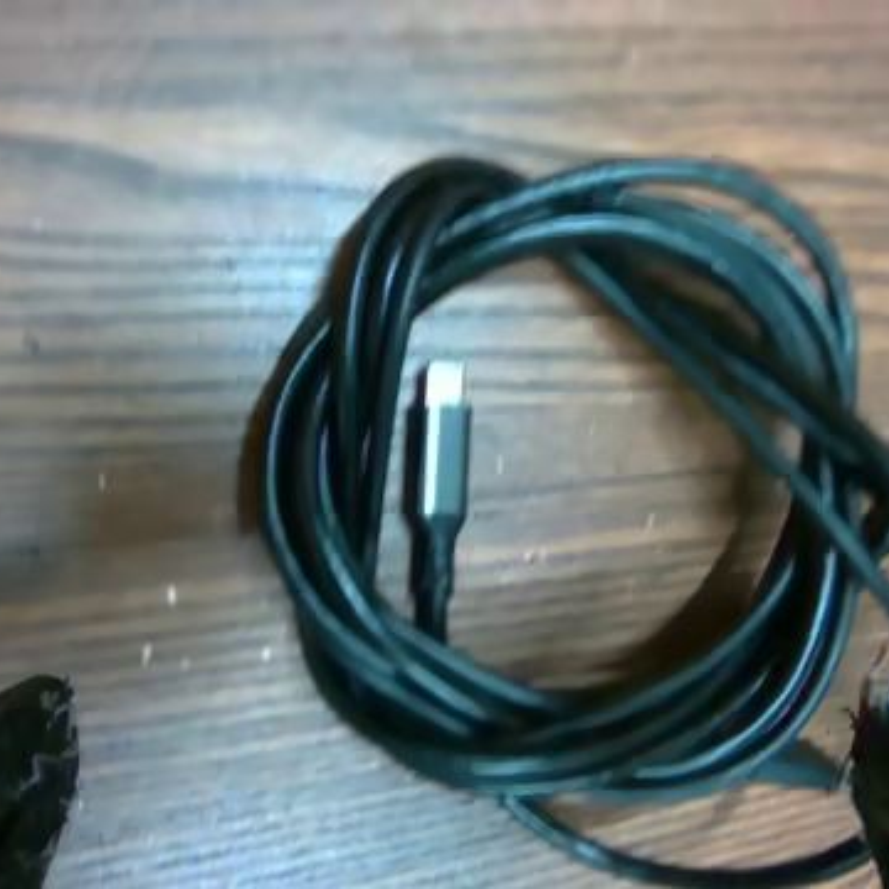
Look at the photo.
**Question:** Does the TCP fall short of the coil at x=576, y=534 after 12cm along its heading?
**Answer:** nope

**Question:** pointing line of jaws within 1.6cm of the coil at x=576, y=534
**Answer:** nope

